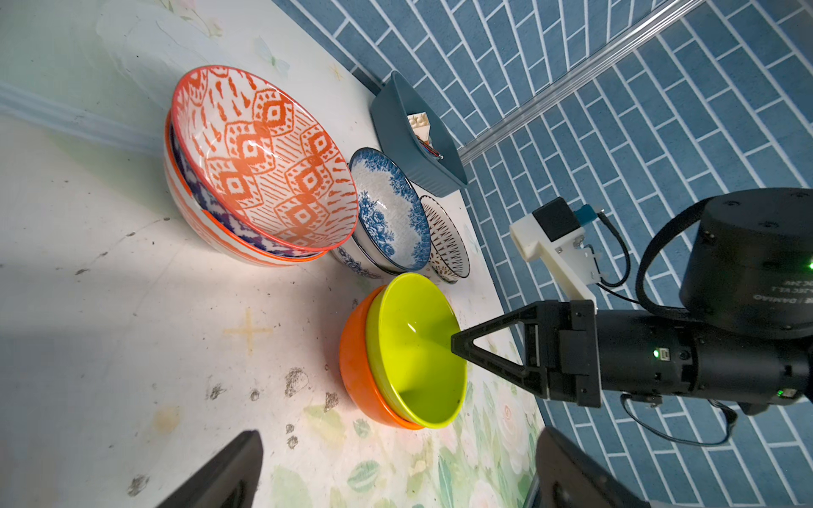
Operator: How far must the jaws travel forward to reach the level of the brown-patterned bowl at (446, 239)?
Robot: About 322mm.
Operator: The gripper needs to line up with the brown-patterned bowl at (446, 239); what side-to-side move does that take?
Robot: Right by 70mm.
